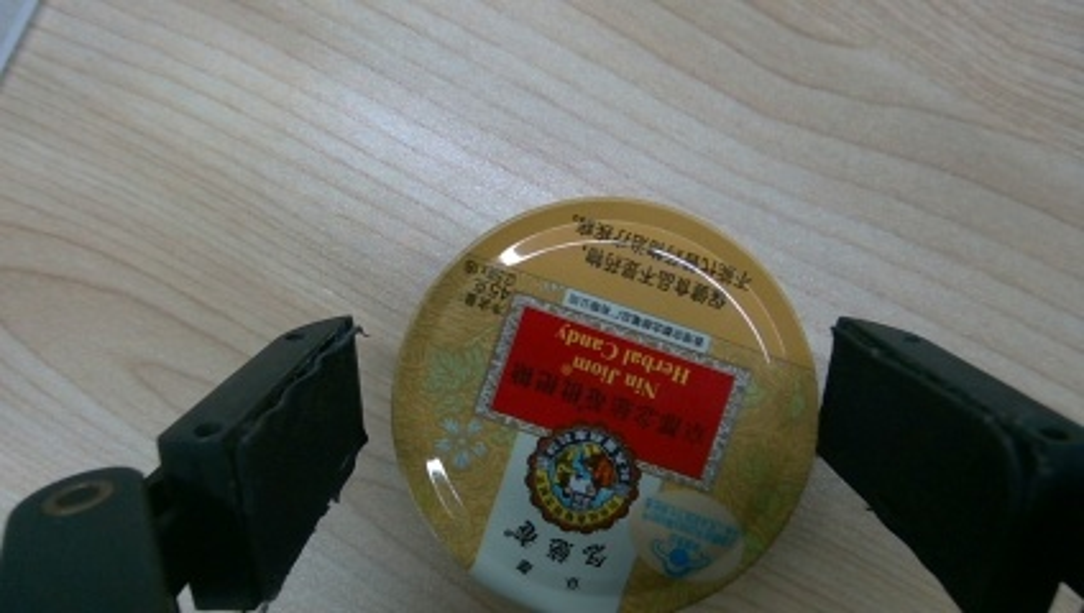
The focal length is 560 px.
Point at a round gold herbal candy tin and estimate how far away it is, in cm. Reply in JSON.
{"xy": [604, 415], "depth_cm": 8.0}
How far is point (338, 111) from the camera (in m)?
0.117
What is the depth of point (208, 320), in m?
0.117
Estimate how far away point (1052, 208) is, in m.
0.116
